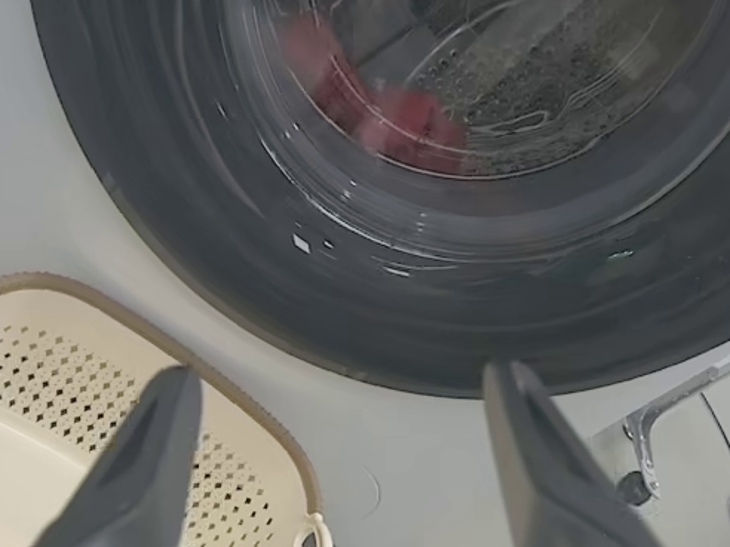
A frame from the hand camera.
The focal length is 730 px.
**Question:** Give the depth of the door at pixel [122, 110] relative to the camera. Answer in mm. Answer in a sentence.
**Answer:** The distance between the lens and the door at pixel [122, 110] is 369mm.

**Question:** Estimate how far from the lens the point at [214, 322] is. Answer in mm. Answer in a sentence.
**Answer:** From where the picture was taken, the point at [214, 322] is about 485mm away.

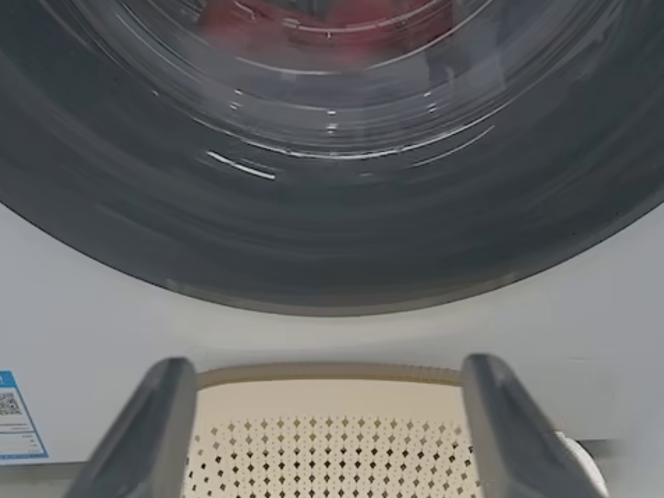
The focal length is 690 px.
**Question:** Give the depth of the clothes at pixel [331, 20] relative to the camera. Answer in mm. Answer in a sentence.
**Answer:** The distance between the lens and the clothes at pixel [331, 20] is 404mm.

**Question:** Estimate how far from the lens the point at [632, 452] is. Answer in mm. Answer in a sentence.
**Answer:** From where the picture was taken, the point at [632, 452] is about 573mm away.

